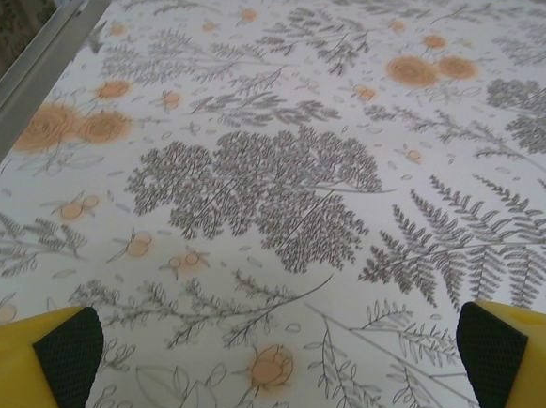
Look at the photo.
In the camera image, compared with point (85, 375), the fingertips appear higher.
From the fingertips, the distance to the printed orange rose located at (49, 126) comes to 231 mm.
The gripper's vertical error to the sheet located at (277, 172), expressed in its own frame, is 21 mm down.
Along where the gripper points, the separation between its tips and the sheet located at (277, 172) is 144 mm.
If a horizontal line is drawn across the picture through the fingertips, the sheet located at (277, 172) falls above it.
